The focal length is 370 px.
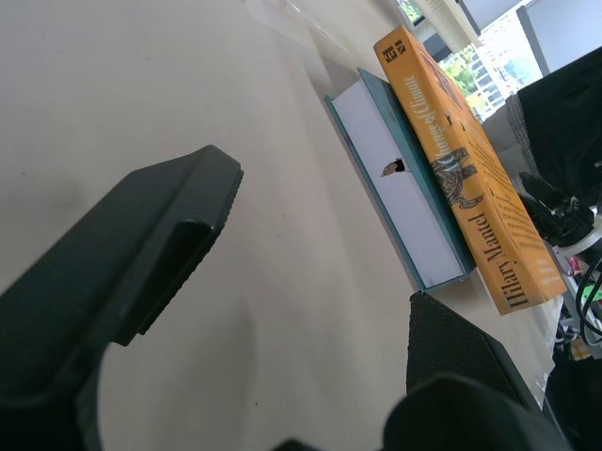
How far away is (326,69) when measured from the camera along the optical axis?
27.7cm

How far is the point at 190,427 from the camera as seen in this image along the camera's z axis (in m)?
0.094

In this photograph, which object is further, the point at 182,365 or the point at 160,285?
the point at 182,365

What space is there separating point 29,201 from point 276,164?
100mm

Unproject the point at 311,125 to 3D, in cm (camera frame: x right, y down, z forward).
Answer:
(0.6, -6.0, 21.9)

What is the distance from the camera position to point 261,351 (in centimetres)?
12.0

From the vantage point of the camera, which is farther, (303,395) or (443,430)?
(303,395)

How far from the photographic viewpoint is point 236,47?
19.9cm

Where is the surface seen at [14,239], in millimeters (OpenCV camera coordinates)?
(-68, 3, 88)

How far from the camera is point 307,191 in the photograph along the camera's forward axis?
0.181 m

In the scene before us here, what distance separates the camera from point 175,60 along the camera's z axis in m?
0.157

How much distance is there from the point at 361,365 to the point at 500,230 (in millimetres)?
139

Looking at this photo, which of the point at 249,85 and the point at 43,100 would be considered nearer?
the point at 43,100

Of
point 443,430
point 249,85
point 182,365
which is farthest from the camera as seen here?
point 249,85

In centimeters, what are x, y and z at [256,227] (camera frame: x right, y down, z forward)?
(-1.7, 0.0, 14.3)

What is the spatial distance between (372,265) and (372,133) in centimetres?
9.3

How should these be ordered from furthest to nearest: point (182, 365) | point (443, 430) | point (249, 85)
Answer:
point (249, 85)
point (182, 365)
point (443, 430)

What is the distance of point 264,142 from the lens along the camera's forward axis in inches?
6.86

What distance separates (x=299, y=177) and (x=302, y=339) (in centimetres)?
8.0

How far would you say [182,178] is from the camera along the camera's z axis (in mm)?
69

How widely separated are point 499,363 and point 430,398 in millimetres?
18

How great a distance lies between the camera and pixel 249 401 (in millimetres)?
109

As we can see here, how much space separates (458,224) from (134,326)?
0.724 feet
